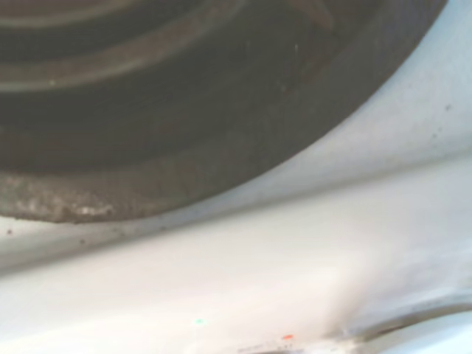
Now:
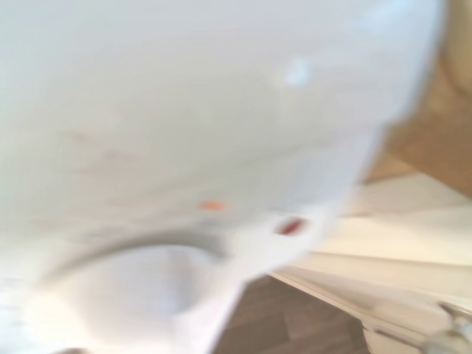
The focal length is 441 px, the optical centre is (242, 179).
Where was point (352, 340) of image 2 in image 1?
out of view
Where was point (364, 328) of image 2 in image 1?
out of view
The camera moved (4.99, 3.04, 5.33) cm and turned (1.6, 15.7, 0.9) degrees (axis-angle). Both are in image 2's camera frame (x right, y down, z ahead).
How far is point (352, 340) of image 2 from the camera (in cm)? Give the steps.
Match in image 1: out of view, so can't triangulate
Depth by eye ≈ 104.3 cm
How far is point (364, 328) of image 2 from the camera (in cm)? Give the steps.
Match in image 1: out of view, so can't triangulate
Depth by eye ≈ 104.2 cm
